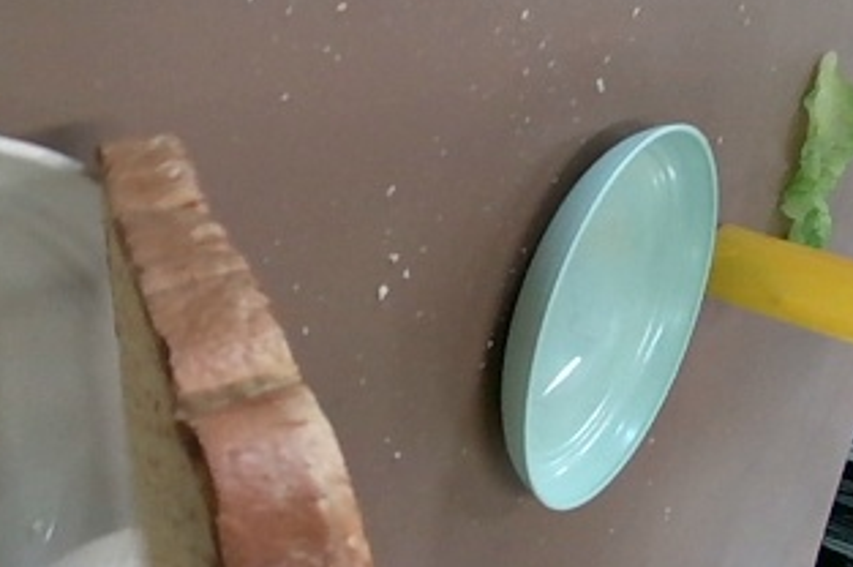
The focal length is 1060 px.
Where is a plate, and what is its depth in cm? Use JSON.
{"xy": [611, 290], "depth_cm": 55.1}
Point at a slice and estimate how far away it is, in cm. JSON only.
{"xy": [260, 557], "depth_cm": 11.9}
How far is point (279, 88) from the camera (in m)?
0.312
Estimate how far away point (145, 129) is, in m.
0.276
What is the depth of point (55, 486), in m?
0.276
